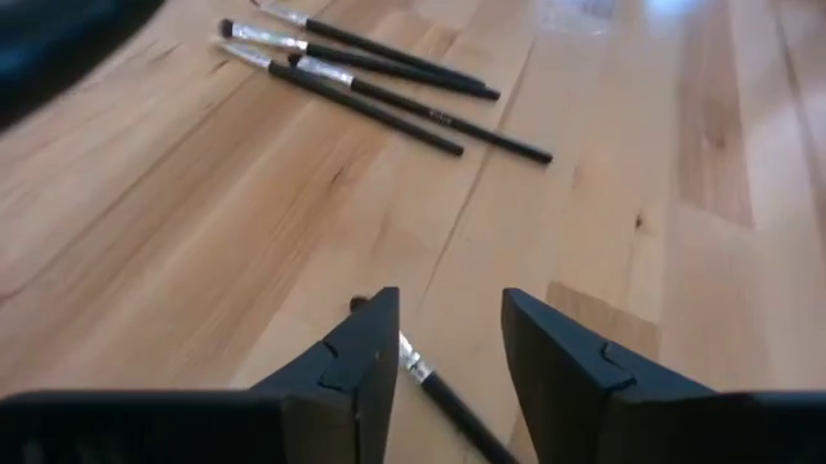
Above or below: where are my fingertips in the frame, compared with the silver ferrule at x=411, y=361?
above

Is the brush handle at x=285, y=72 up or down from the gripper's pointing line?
up

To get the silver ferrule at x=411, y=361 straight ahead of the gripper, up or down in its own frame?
down

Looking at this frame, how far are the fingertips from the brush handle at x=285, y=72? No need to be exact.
16 cm

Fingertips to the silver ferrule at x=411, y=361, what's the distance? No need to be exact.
4 cm

